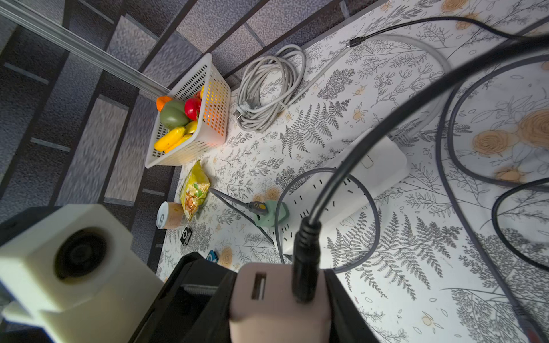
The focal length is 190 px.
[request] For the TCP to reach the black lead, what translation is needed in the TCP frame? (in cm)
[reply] right: 1.0; up: 3.1; back: 1.4
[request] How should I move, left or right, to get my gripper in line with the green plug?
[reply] left
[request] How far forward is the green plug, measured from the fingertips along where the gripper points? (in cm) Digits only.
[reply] 17.7
